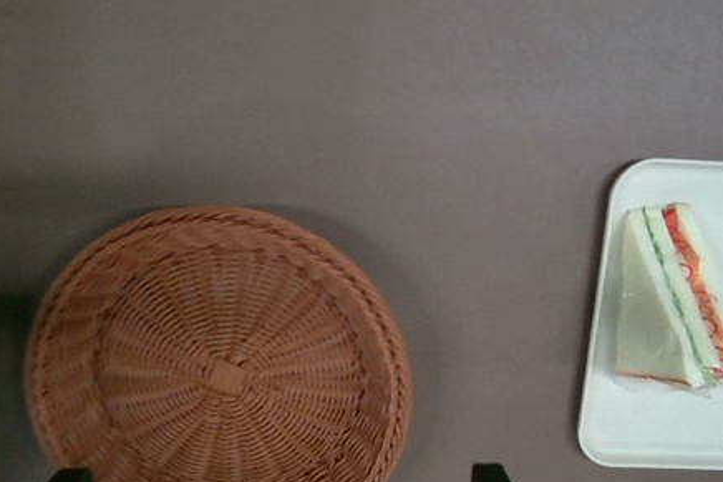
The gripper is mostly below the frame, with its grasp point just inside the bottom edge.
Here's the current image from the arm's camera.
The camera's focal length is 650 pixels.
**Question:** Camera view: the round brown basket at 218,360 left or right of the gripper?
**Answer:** left

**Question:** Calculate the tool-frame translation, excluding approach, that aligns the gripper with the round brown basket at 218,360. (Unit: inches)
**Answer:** left: 4.2 inches; down: 3.4 inches

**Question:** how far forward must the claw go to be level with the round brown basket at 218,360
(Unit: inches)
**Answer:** approximately 13.7 inches

